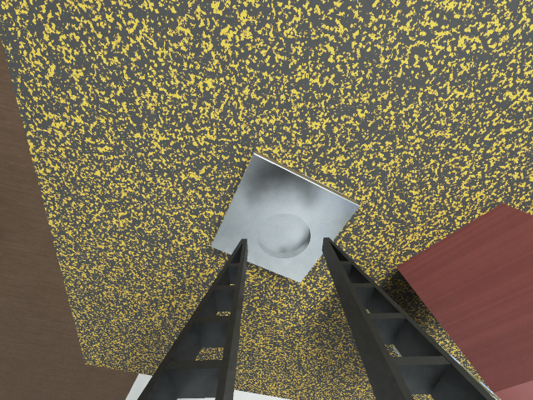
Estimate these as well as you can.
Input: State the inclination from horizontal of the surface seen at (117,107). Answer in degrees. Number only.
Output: 0
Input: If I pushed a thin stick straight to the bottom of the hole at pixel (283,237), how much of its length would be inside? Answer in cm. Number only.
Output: 0.6
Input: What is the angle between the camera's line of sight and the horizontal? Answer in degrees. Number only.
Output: 66
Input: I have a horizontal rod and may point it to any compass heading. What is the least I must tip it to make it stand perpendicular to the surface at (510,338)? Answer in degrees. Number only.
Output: 0
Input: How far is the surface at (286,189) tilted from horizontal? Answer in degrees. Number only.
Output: 0
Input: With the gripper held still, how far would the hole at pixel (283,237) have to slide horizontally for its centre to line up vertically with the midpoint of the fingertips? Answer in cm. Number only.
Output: 1.4
